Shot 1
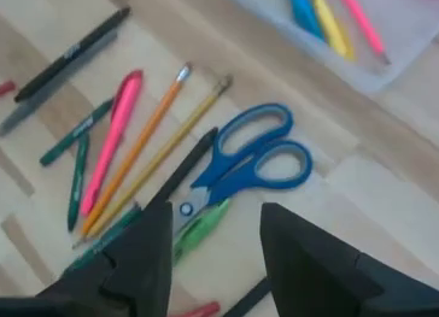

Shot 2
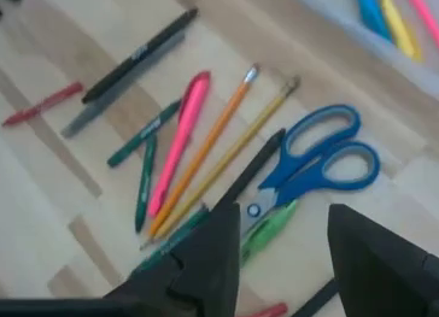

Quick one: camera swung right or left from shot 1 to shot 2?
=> left
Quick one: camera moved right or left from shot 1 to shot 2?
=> left
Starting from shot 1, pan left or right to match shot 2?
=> left
